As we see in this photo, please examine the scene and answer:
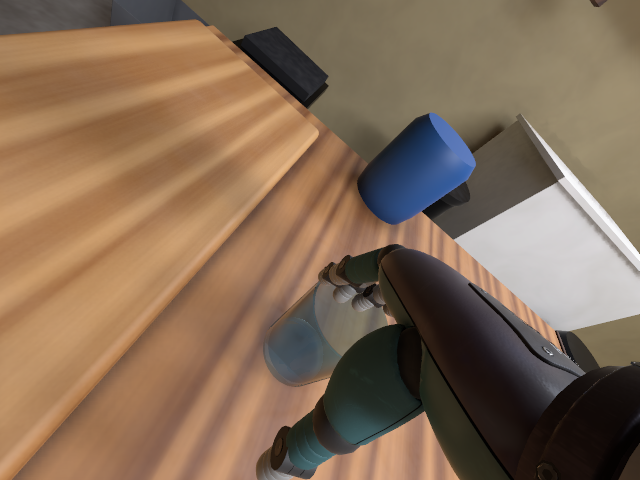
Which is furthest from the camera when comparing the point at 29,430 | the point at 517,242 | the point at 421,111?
the point at 421,111

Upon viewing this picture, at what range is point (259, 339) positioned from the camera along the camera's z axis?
270 mm

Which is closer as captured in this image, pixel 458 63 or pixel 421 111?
pixel 458 63

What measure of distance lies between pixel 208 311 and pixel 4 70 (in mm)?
257

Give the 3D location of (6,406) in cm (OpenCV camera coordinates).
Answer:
(-16.2, 8.6, 14.7)

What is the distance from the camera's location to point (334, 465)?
25.3 centimetres

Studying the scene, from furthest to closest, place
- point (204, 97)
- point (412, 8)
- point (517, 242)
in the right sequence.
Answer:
point (412, 8) > point (517, 242) > point (204, 97)

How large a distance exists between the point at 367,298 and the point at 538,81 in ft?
7.88

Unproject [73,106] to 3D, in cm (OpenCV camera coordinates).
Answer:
(-21.7, -11.8, 25.0)

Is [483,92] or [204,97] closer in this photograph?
[204,97]

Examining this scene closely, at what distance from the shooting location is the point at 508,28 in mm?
1730

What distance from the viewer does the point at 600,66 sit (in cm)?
172.6

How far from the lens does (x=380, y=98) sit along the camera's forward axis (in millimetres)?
2176

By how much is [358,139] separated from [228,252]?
2342 mm

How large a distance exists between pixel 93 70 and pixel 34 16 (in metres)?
1.79

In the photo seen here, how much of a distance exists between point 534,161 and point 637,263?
0.69 meters

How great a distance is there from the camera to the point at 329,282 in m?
0.21

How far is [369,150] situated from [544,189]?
1408 mm

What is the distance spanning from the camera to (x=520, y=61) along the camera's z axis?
1813 millimetres

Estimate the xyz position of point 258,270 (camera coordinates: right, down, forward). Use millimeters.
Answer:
(-67, 33, 308)

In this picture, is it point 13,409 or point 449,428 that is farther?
point 13,409

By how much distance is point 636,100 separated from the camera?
178.0 centimetres

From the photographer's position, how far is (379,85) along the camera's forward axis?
2.12m
